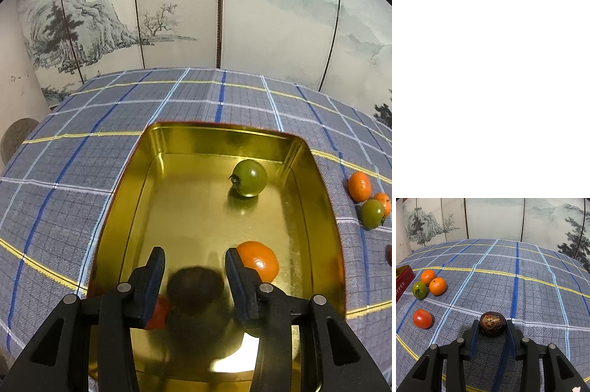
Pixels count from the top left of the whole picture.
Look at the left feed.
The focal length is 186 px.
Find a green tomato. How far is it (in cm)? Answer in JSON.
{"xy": [249, 178], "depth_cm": 16.6}
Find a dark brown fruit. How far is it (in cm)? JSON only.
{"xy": [195, 289], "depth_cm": 14.3}
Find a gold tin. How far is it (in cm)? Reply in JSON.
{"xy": [193, 138], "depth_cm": 19.9}
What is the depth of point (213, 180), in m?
0.20
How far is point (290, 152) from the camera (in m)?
0.19
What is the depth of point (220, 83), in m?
0.36
